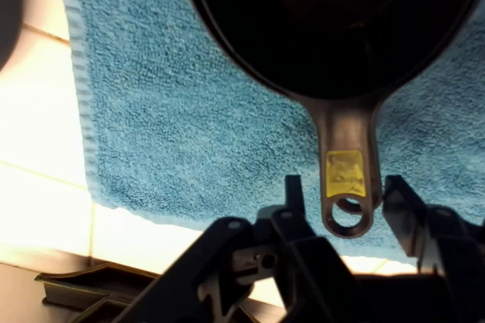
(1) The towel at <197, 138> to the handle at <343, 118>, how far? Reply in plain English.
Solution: I'd say 0.093m.
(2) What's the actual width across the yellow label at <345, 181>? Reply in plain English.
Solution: Looks like 0.016m.
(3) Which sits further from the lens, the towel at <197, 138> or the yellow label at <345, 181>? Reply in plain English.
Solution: My answer is the towel.
